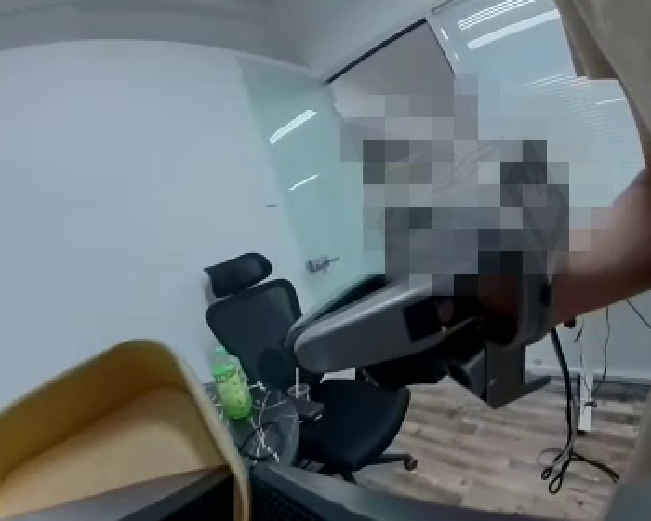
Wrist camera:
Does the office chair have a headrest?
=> Yes, the office chair has a headrest.
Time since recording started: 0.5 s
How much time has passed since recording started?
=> 0.5 s
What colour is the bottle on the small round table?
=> Green
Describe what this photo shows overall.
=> The photo shows an indoor room with pale walls, frosted glass panels and a wood-look floor. An office chair stands beside a small round table holding a bottle and cables, and a tan container is in the lower left. A person's arm and a grey and black device are on the right, with part of the view pixelated.
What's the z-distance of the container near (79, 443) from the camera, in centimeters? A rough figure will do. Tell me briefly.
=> Looks like 9 cm.
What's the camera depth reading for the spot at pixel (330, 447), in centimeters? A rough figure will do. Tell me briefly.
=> The camera is 86 cm from the spot at pixel (330, 447).
